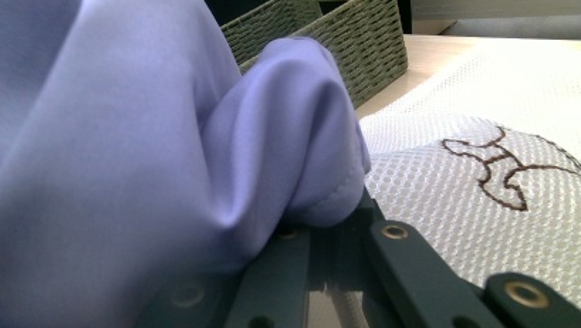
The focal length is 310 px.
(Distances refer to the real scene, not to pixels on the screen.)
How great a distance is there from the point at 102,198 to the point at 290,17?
0.586 meters

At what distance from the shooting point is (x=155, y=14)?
0.220 ft

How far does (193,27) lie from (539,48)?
40.8cm

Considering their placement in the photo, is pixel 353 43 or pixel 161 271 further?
pixel 353 43

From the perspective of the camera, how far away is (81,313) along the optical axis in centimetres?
6.1

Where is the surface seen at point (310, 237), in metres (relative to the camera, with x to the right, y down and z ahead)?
(0.005, 0.019, 0.078)

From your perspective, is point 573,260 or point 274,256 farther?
point 573,260

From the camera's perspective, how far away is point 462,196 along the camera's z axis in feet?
0.565

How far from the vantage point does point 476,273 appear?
0.145m

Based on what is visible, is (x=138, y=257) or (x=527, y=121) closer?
(x=138, y=257)

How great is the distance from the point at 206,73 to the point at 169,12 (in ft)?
0.049

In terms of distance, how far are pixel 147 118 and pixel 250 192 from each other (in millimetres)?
25

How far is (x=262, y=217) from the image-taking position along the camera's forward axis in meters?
0.068

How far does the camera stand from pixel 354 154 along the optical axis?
76 millimetres

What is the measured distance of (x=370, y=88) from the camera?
391mm

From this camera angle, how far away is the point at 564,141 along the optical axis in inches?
9.32

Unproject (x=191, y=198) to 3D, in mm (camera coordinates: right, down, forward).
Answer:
(-19, 7, 61)

